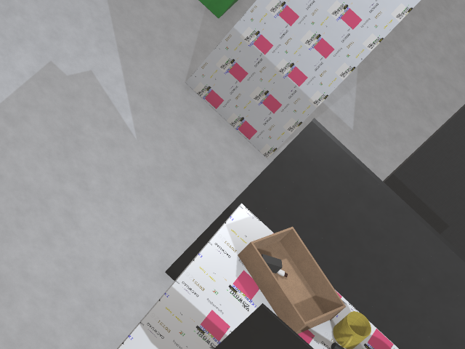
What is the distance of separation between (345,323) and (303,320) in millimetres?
172

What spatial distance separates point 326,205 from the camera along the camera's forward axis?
17.874ft

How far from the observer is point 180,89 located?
6.523 metres

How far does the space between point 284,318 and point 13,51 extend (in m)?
1.731

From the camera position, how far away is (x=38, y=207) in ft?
18.871

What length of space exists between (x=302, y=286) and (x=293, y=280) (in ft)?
0.117

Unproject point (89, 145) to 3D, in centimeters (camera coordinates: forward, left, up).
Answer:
(606.5, 52.2, 10.7)

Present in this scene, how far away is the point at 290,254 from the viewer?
5180mm

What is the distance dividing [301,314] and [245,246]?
270mm

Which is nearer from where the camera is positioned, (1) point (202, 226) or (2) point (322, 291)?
(2) point (322, 291)

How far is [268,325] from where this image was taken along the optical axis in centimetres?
438.5

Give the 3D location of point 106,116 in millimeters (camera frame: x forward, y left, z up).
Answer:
(6202, 469, 215)

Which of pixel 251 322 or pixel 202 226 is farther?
pixel 202 226

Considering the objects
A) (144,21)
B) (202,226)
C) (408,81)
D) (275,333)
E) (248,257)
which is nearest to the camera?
(275,333)

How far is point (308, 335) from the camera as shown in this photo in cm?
503.2

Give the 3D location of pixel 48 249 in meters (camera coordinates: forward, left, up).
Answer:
(5.668, 0.627, -0.253)

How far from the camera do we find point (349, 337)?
16.575 ft

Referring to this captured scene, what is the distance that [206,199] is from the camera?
20.478ft

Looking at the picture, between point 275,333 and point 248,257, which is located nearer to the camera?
point 275,333

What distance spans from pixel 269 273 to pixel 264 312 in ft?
2.060

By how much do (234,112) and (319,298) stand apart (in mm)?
1539

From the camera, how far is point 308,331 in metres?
5.043

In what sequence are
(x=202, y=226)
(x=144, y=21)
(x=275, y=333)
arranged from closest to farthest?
(x=275, y=333)
(x=202, y=226)
(x=144, y=21)
